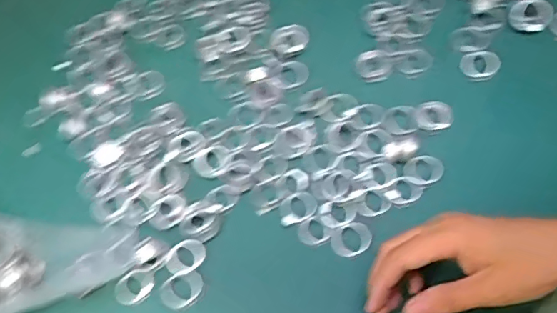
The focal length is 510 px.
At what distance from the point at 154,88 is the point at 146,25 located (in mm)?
82

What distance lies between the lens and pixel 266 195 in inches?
17.00

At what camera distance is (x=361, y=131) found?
44.4cm

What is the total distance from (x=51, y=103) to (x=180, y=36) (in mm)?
139

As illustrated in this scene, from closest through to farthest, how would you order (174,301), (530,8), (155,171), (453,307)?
(453,307) < (174,301) < (155,171) < (530,8)

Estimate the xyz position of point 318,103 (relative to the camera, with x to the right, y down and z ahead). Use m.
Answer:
(0.036, -0.047, 0.459)

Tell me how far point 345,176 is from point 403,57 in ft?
0.45

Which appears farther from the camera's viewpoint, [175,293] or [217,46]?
[217,46]

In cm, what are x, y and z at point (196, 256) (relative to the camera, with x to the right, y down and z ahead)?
(-6.6, 8.0, 41.0)

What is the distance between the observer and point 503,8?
48.9 centimetres

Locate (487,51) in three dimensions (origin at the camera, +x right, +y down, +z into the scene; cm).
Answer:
(19.1, -9.6, 46.9)

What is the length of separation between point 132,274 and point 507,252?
0.906 feet

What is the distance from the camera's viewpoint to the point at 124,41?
20.34 inches

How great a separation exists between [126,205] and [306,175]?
0.506 feet

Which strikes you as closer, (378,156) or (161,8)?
(378,156)

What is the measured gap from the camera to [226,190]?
43.3cm

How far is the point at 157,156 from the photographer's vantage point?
1.493ft

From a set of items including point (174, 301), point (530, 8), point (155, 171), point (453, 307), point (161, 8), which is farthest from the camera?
point (161, 8)

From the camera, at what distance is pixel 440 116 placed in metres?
0.45

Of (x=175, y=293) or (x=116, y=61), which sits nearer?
(x=175, y=293)

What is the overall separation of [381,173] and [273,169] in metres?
0.09

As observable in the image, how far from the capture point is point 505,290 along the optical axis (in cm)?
30.5

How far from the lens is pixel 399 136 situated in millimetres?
439
